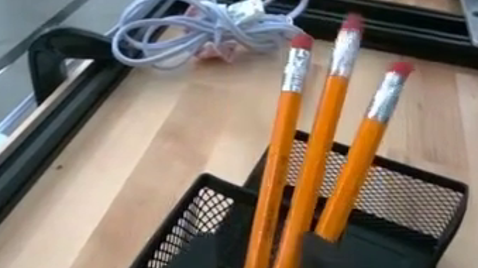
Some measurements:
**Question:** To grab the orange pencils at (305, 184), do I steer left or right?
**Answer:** Right.

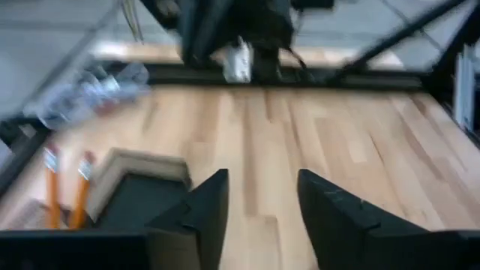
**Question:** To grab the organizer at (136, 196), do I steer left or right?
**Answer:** Left.

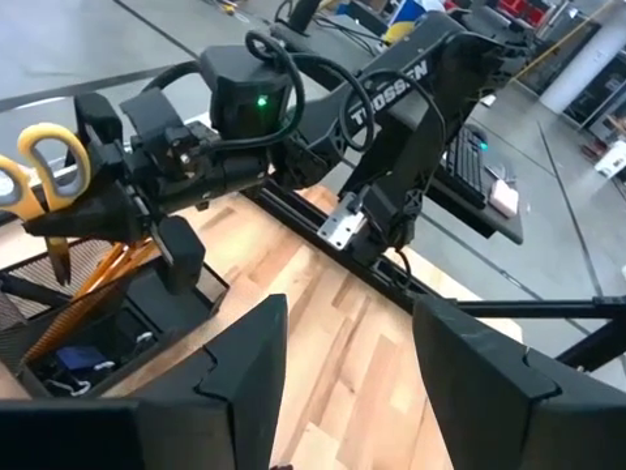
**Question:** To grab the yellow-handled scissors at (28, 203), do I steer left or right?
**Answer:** Left.

